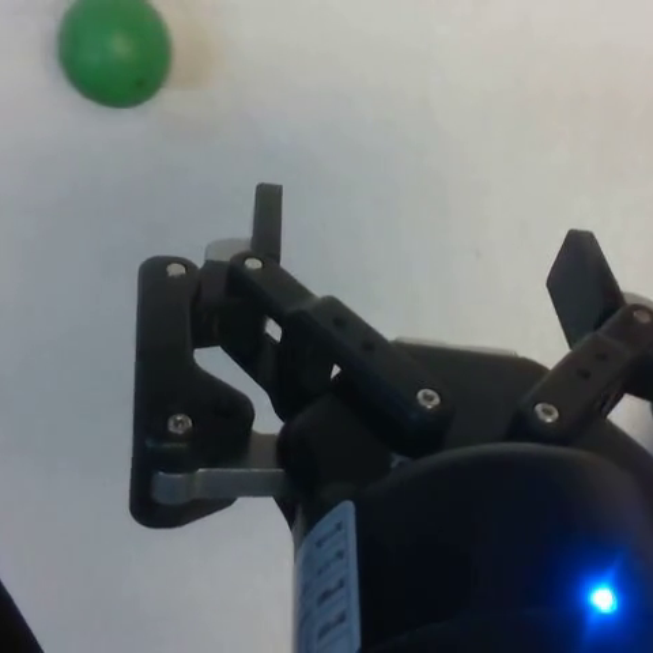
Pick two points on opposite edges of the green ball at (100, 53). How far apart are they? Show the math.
Physical size ≈ 4.1 cm
Edges: (59, 53), (170, 53)
Size in pixels = 170 − 59 = 111 px
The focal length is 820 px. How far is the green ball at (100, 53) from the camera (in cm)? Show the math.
Distance from the camera = focal length × physical size ÷ size in pixels = 820 × 4.1 ÷ 111 = 30.3 cm
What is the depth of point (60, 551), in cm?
54.1
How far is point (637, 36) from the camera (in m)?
0.345
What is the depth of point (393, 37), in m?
0.345
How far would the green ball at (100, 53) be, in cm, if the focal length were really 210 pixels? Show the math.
Distance from the camera = focal length × physical size ÷ size in pixels = 210 × 4.1 ÷ 111 = 7.8 cm
